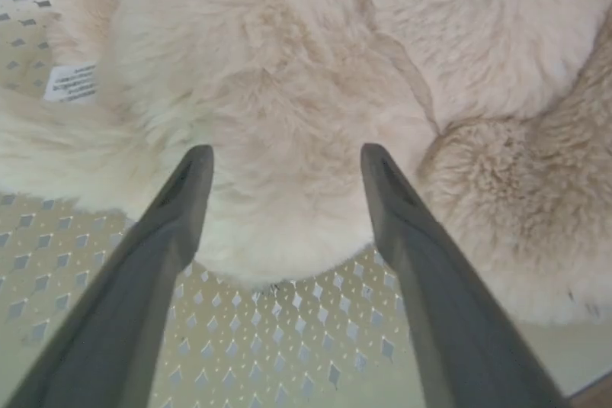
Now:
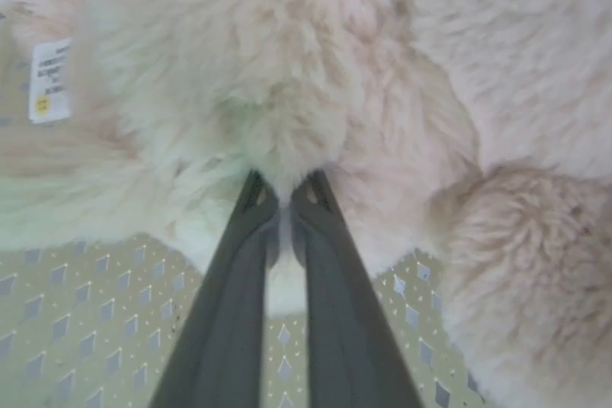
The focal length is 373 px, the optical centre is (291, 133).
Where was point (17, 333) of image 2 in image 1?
[6, 280]
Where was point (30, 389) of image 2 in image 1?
[11, 328]
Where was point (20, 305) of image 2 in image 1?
[11, 258]
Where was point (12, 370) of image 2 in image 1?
out of view
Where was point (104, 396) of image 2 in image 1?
hidden
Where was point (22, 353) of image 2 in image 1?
[8, 297]
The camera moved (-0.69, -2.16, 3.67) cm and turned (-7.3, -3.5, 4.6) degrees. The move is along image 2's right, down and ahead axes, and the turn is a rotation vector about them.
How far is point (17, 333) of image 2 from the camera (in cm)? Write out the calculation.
In image 1: (6, 280)
Lens distortion: small
With the camera's turn undone = (6, 280) rotated by (7.3, 3.5, -4.6) degrees = (61, 242)
Shift in y = 242 - 333 = -91 px
Pixels from centre = 242 - 133 = 109 px
Depth = (focal length × move down - pixels from centre × move ahead) / shift = (373 × (-2.16) - 109 × 3.67) / (-91) = (-805.68 - 400.03) / (-91) = -1205.71 / (-91) = 13.2 cm
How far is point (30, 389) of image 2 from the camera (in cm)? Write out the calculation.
In image 1: (11, 328)
Lens distortion: too large to triangulate
Estimated depth ≈ 12.5 cm
